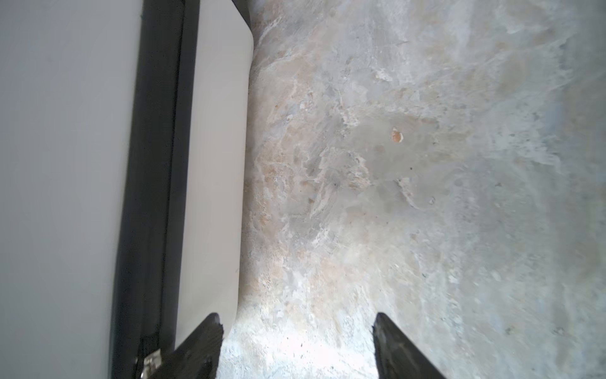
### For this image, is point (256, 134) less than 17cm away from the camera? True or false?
false

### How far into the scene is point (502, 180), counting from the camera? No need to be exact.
14cm

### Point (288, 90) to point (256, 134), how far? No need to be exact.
5cm

